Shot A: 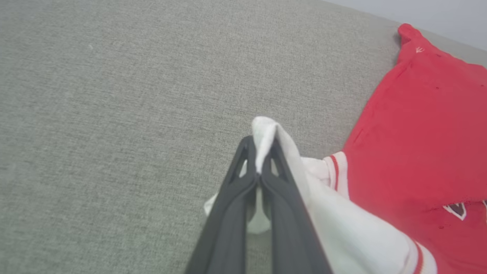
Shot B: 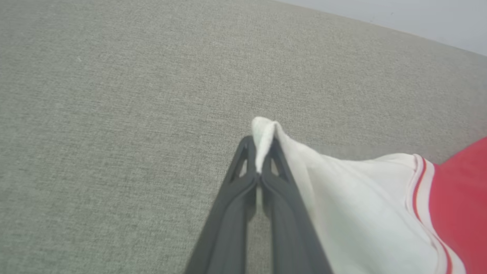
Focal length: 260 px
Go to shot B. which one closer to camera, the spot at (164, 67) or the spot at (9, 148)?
spot at (9, 148)

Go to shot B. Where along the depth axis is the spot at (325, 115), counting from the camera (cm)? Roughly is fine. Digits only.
23

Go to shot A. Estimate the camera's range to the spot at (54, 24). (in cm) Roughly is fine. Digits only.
23

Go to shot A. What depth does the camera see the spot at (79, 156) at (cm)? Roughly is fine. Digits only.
16

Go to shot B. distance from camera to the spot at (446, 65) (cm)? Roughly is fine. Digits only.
33

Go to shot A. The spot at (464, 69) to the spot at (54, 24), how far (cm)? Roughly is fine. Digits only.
45

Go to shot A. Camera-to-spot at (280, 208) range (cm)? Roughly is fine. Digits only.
7

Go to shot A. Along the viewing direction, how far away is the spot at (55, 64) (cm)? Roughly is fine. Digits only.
20

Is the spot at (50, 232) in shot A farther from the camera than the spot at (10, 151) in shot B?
nope

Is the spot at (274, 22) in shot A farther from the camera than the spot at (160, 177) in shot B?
yep

